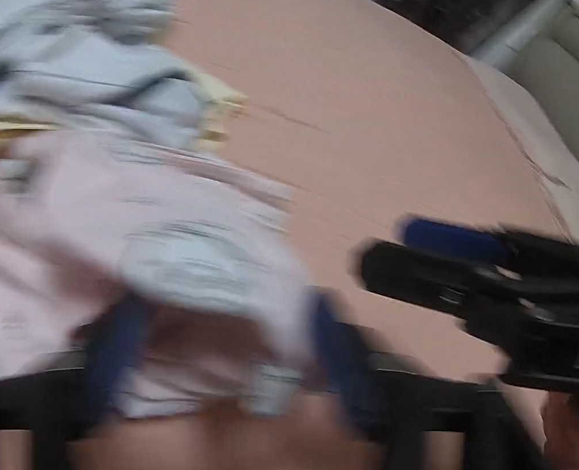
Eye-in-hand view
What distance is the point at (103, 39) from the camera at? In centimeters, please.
22.6 cm
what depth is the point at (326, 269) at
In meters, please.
0.315 m
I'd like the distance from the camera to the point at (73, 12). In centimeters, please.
20.1 cm
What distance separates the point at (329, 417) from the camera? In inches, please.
9.7 in
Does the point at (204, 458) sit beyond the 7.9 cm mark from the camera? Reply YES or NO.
YES
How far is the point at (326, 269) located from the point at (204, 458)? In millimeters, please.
188 mm
